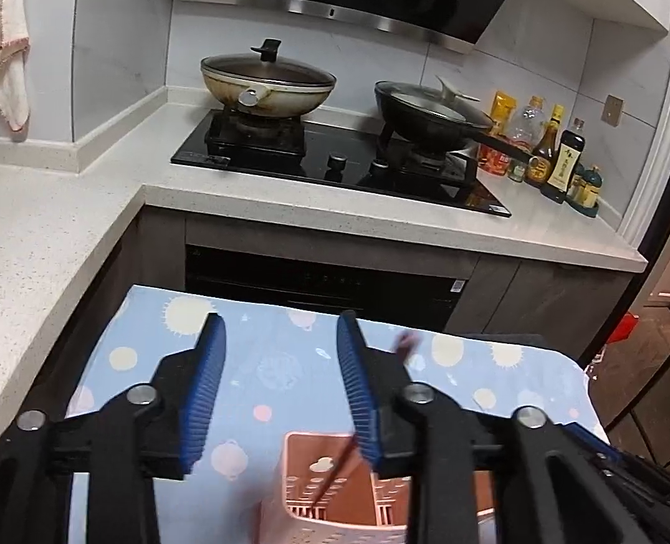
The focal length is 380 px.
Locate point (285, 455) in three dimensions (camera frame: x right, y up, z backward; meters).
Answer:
(-0.026, -0.109, -0.206)

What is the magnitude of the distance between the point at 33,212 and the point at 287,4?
84.1 centimetres

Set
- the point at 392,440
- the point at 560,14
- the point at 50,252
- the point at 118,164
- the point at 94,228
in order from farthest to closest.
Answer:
the point at 560,14
the point at 118,164
the point at 94,228
the point at 50,252
the point at 392,440

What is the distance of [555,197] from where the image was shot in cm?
104.9

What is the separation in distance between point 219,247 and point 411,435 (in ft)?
2.152

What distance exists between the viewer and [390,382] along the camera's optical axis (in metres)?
0.092

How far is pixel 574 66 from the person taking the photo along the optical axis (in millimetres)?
1073

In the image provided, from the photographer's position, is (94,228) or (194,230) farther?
(194,230)

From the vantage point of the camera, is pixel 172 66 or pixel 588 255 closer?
pixel 588 255

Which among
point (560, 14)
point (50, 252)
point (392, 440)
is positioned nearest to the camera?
point (392, 440)

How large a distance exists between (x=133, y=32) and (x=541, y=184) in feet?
4.051

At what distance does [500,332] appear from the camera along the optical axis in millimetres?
928

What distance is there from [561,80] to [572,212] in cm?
51.6

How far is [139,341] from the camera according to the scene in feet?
1.314

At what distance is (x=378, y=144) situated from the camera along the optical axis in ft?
3.313

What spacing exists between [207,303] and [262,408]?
16.0 cm

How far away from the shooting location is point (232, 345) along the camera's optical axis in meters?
0.426

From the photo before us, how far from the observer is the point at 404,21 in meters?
0.901

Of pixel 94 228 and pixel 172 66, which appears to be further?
pixel 172 66

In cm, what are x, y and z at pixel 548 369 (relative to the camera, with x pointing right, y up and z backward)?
(33.7, -16.1, -52.4)

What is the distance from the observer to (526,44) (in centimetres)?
102.4

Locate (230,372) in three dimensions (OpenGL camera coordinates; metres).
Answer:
(-0.110, -0.113, -0.399)

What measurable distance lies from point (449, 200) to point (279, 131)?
1.386 ft
